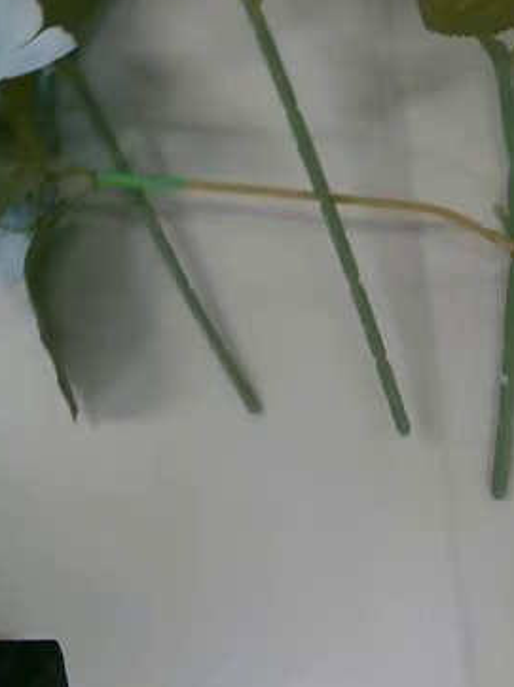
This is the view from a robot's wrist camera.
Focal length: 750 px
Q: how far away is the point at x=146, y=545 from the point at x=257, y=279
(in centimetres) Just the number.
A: 16.0
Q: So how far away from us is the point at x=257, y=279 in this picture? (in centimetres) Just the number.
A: 32.4
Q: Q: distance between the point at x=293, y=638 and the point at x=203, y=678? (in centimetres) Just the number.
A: 6.6
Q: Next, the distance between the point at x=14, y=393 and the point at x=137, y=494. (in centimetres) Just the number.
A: 9.0
